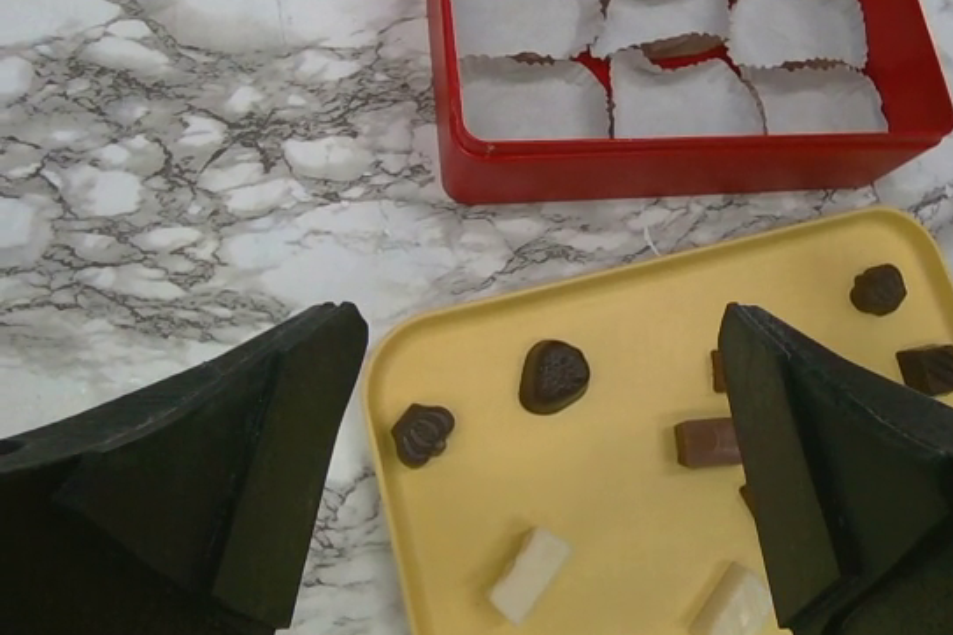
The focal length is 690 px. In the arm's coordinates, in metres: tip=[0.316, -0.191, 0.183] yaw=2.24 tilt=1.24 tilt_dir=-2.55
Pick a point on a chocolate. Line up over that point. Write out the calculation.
Chocolate: at (555, 378)
Going straight down, the gripper lands at: (461, 406)
Error right in the picture ≈ 0.038 m
Error up in the picture ≈ 0.011 m
Picture right, in the arm's axes = (cos(yaw), sin(yaw)) = (cos(2.24), sin(2.24)) = (-0.620, 0.784)
Picture up, in the arm's axes = (-sin(yaw), cos(yaw)) = (-0.784, -0.620)
Move = error right × picture right + error up × picture up = 0.038 × (-0.620, 0.784) + 0.011 × (-0.784, -0.620) = (-0.032, 0.023) m
Target = tip + move = (0.316, -0.191) + (-0.032, 0.023) = (0.284, -0.168) m
Length of the move = √((-0.032)² + 0.023²) = 0.039 m
Already lined up (within 0.02 m)? 0.039 ≥ 0.02, so no
